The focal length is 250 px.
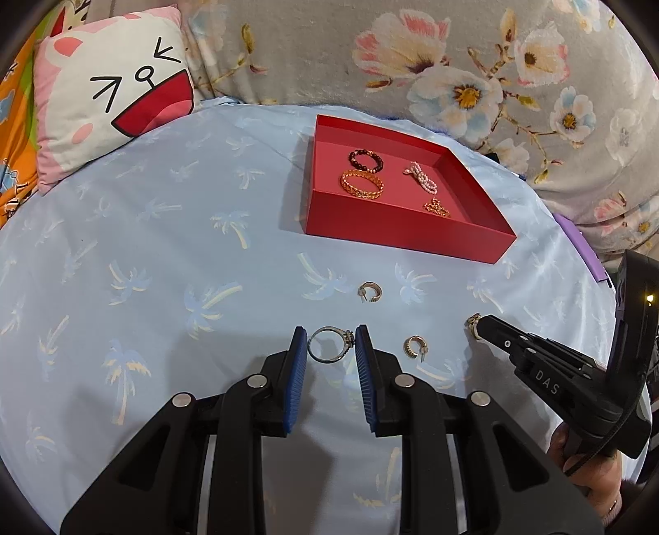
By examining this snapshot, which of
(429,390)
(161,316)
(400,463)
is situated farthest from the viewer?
(161,316)

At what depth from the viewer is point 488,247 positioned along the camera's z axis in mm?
250

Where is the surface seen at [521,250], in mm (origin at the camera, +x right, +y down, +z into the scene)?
(303, -26, 318)

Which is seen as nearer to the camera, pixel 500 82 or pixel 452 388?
pixel 452 388

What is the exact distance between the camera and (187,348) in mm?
140

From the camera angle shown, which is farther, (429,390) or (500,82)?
(500,82)

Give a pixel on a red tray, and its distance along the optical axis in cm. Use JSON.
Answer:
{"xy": [396, 231], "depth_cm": 23.2}

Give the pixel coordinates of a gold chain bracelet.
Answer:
(361, 185)

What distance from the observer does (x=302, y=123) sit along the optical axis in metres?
0.405

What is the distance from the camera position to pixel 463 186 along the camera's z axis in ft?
1.140

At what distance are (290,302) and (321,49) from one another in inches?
19.39

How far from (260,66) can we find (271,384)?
0.573 m

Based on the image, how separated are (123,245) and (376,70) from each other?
1.726 ft

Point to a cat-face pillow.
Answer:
(111, 95)

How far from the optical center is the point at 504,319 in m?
0.217

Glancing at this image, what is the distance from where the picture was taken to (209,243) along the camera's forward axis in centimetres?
20.1

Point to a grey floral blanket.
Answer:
[453,62]

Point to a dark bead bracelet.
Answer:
(365, 159)

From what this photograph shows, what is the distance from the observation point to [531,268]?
0.291 metres

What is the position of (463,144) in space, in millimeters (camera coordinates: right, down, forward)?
(334, -306, 513)

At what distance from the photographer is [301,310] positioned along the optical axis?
18.0cm

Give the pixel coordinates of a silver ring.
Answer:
[330, 345]

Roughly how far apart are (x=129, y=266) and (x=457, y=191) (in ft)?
1.450
